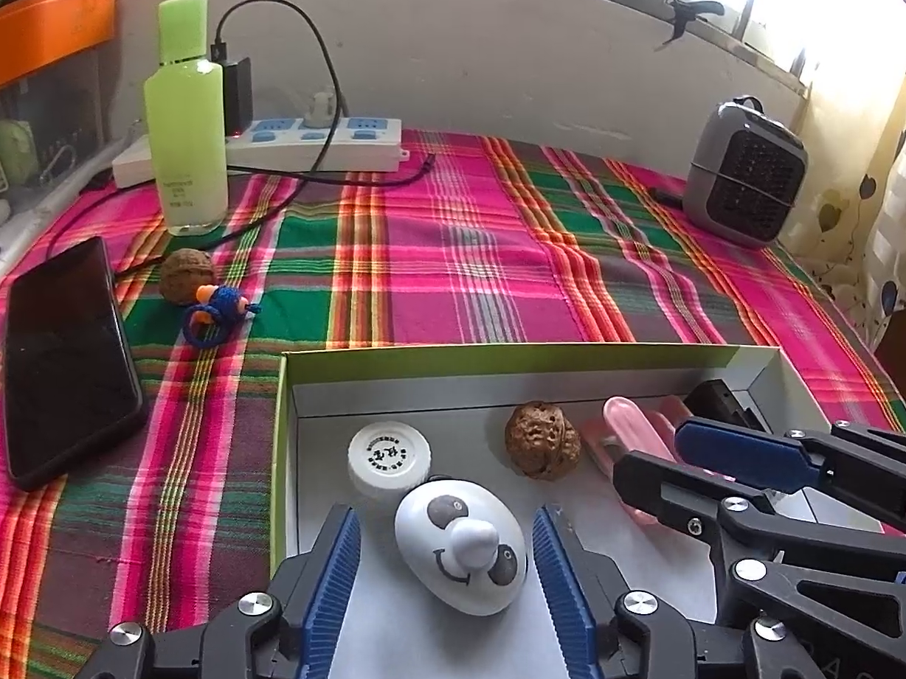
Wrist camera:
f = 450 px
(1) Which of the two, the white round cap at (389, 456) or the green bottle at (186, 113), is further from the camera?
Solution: green bottle
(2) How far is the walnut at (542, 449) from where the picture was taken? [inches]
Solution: 5.9
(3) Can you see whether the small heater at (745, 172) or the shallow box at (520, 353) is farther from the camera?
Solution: small heater
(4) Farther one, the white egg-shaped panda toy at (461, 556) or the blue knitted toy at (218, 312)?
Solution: blue knitted toy
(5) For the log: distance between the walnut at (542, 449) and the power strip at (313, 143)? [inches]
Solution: 11.4
